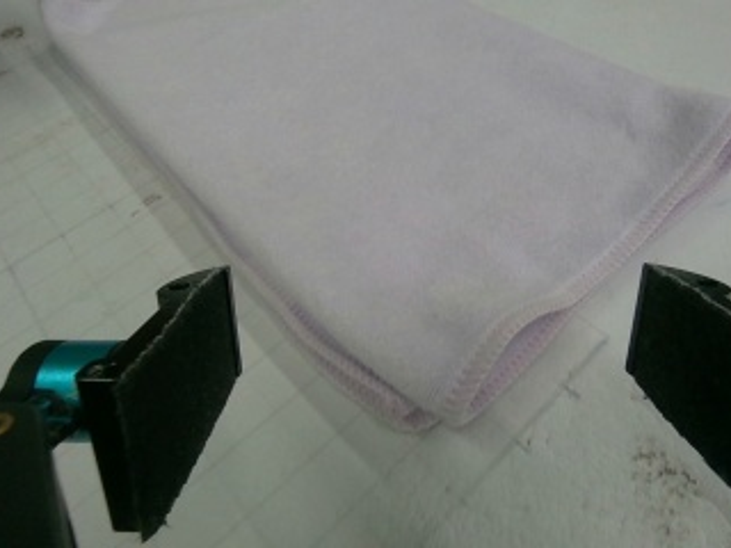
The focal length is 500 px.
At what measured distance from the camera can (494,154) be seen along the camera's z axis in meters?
0.22

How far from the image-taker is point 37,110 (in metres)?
0.29

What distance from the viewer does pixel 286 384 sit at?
6.56 inches

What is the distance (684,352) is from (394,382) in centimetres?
9.2

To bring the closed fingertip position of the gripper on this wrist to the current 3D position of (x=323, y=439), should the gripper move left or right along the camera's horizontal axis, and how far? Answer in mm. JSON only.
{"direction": "left", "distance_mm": 25}

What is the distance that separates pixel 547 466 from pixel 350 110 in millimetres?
185

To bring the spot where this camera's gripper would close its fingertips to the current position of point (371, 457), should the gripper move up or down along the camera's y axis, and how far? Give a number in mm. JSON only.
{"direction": "down", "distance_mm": 47}

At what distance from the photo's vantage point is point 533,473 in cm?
13.9

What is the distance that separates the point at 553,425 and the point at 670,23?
0.24 metres

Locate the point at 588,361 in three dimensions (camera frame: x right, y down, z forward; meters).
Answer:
(0.072, 0.028, 0.157)

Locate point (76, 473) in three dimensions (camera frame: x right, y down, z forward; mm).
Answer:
(-91, 63, 157)

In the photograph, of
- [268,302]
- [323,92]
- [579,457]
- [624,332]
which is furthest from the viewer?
[323,92]

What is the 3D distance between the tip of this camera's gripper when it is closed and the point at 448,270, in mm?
76

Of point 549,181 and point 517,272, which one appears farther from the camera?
point 549,181

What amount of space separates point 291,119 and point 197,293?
18.1cm

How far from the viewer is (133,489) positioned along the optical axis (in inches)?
2.66

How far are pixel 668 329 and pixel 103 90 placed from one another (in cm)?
30.9

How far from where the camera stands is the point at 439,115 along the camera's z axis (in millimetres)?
238

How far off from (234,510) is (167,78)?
244 mm

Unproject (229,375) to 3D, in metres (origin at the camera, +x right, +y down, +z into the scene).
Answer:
(-0.027, 0.020, 0.100)

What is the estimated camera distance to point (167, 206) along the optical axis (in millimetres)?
225

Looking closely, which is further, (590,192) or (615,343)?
(590,192)

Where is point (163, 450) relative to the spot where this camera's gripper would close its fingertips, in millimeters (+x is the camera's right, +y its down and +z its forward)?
(-42, 18, -37)

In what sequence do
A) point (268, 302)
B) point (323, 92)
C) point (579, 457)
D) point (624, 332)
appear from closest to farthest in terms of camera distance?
point (579, 457) < point (624, 332) < point (268, 302) < point (323, 92)

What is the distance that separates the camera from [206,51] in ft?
0.99

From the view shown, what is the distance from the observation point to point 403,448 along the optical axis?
14.9 cm

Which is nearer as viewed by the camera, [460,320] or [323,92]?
[460,320]
